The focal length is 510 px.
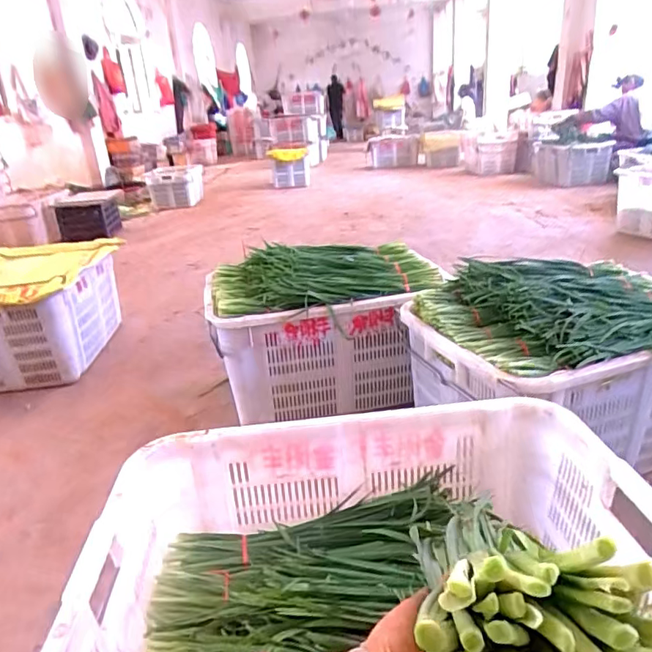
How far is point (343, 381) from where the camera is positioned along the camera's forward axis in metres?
1.461

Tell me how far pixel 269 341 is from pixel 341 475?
56.5 cm

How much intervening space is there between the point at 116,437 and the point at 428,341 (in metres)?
0.976

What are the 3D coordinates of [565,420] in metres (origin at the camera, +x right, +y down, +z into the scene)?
(0.367, 0.145, 0.786)

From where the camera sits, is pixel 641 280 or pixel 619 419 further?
pixel 641 280

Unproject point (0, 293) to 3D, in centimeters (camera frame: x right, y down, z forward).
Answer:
(-106.8, -10.7, 168.3)

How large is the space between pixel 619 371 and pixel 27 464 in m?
1.534

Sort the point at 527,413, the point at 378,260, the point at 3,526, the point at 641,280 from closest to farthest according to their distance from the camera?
the point at 527,413
the point at 3,526
the point at 641,280
the point at 378,260

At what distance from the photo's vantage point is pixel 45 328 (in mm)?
1726

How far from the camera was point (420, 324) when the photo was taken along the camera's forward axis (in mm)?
1224

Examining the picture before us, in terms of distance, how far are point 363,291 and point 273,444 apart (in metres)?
0.643

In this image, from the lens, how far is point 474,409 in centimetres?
85.8

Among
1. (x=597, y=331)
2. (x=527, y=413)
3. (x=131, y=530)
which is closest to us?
(x=131, y=530)

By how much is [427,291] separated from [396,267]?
276 millimetres

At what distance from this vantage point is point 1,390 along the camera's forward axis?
184.6 centimetres

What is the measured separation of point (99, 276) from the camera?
6.873ft

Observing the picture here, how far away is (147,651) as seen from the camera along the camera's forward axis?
0.673 metres

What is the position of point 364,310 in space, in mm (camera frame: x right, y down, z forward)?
(103, -40, 1370)

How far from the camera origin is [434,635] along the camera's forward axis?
0.619 ft

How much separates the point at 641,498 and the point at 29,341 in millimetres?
1807

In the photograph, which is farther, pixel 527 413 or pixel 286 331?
pixel 286 331

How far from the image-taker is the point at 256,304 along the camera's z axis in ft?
4.387

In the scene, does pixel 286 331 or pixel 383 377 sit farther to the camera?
pixel 383 377
